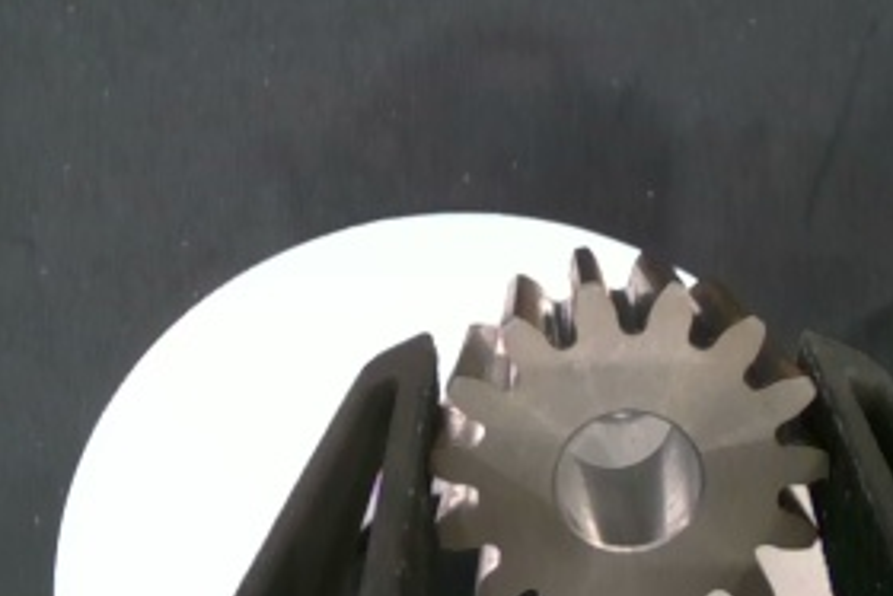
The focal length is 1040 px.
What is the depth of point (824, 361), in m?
0.110
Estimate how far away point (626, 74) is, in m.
0.160
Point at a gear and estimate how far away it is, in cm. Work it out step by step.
Position in the image: (556, 479)
Opposite edges: (445, 428), (807, 482)
Size in pixels = √((807 - 445)² + (482 - 428)²) = 366 px
Physical size ≈ 3.8 cm
Distance from the camera = focal length · physical size / size in pixels = 1040 · 3.8 / 366 = 10.8 cm
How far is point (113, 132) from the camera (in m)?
0.164
